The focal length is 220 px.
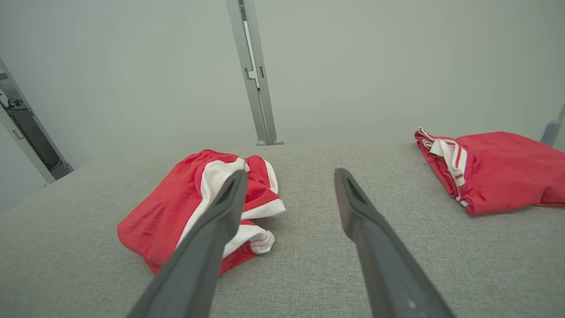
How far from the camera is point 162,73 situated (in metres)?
0.76

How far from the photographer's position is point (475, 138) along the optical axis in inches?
14.02

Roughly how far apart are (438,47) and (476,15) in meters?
0.12

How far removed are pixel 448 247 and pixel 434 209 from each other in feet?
0.17

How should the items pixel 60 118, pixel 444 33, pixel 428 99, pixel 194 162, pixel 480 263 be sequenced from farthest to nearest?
1. pixel 60 118
2. pixel 428 99
3. pixel 444 33
4. pixel 194 162
5. pixel 480 263

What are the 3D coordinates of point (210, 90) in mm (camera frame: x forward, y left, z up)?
(769, 251, 242)

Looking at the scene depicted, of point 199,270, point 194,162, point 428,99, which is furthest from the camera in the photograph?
point 428,99

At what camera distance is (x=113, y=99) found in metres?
0.83

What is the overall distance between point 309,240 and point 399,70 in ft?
2.09

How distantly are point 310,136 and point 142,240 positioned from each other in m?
0.66

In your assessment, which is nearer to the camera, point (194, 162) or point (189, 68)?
point (194, 162)

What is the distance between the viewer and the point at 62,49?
75.1 cm

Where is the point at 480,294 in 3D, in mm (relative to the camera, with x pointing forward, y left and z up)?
(170, -163, -111)

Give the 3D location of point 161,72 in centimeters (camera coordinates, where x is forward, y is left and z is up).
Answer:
(75.6, 42.1, 30.3)

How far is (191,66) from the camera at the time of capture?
0.73 metres

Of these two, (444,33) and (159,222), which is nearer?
(159,222)

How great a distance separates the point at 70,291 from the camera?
0.23 m

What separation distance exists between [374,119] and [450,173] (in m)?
0.50

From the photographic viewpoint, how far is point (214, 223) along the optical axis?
0.08m

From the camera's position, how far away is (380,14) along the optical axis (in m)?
0.59

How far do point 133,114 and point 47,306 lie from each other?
0.79 metres

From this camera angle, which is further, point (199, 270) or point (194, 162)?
point (194, 162)

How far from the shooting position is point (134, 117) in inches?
33.73
